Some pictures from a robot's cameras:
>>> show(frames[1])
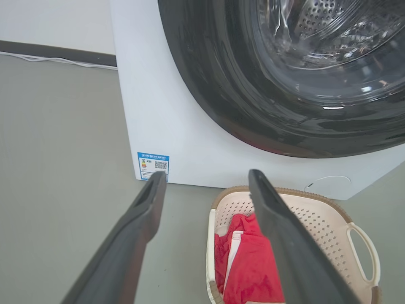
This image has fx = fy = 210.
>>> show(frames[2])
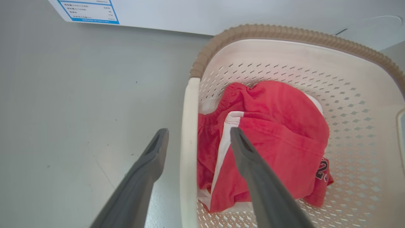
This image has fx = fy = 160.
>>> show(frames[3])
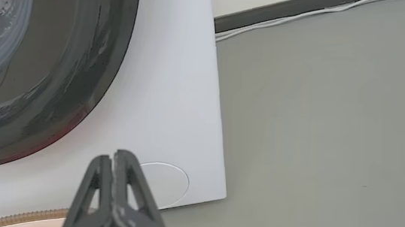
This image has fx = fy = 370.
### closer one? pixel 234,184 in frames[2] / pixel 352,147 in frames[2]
pixel 234,184 in frames[2]

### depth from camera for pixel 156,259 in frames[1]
approx. 48.2 centimetres

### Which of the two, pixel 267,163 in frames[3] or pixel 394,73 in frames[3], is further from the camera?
pixel 394,73 in frames[3]

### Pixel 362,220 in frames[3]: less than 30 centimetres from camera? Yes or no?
no

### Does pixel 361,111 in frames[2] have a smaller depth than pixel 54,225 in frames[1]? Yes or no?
yes

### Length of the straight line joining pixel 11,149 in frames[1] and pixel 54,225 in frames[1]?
approx. 31.4 centimetres

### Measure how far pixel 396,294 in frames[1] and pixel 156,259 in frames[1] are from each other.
approx. 58.9 centimetres

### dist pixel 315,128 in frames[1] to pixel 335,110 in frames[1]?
approx. 4.4 centimetres

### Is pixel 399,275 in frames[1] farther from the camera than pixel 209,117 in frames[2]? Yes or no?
yes

